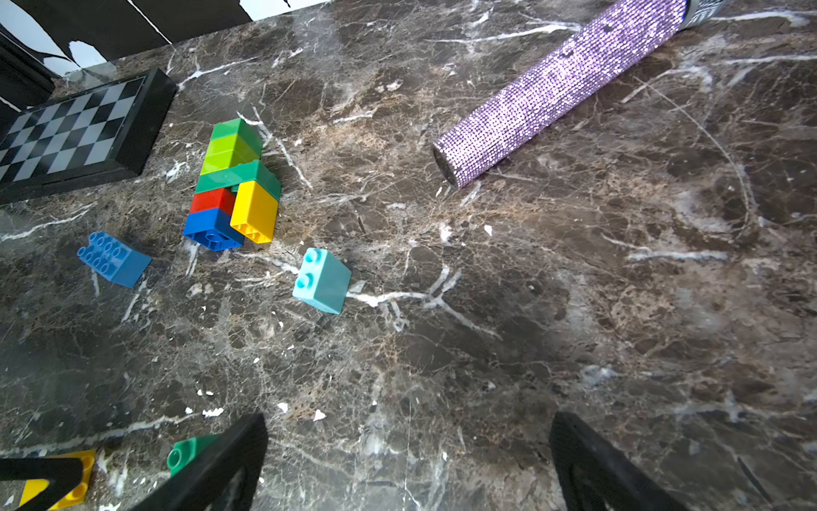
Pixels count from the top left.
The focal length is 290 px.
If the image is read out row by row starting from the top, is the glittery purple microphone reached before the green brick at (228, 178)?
yes

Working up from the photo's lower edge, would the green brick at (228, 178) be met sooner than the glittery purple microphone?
yes

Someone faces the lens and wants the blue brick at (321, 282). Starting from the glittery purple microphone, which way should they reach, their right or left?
right

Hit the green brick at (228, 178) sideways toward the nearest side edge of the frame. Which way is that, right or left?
left

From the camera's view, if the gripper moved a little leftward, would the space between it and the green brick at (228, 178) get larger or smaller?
smaller

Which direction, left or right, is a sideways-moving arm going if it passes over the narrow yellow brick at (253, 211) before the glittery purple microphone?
right

